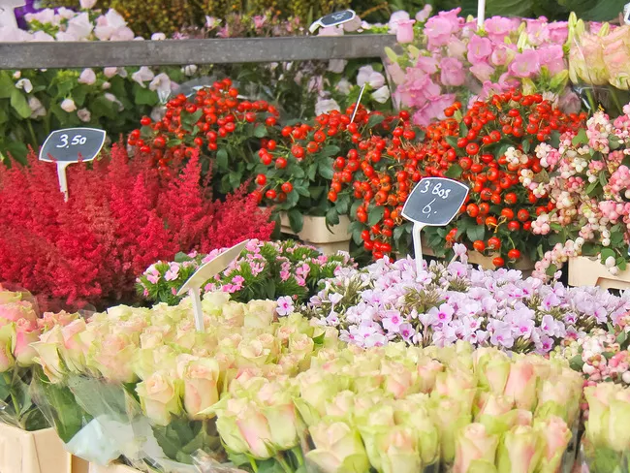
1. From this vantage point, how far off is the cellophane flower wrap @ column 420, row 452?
Around 5.3ft.
